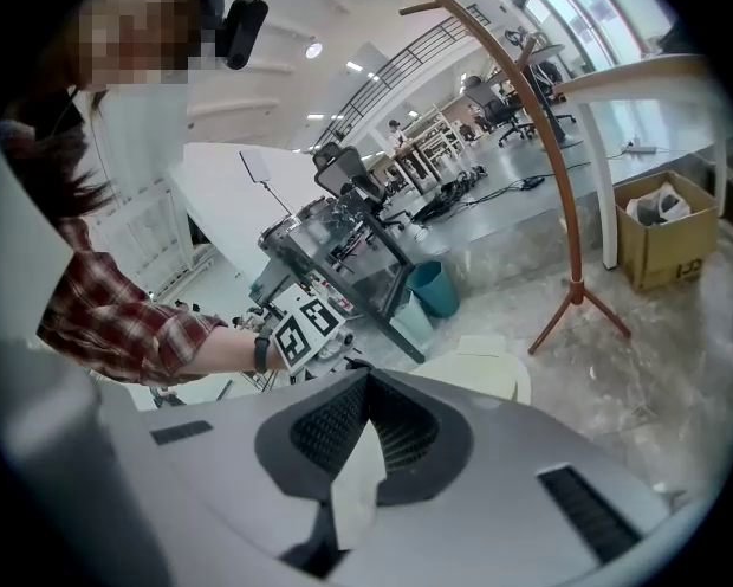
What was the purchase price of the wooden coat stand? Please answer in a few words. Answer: The photo cannot show that.
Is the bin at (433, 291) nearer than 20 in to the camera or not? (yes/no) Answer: No.
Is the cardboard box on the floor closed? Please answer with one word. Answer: No
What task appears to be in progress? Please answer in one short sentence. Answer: A person appears to be operating a hand-held gripper that is holding a pale object.
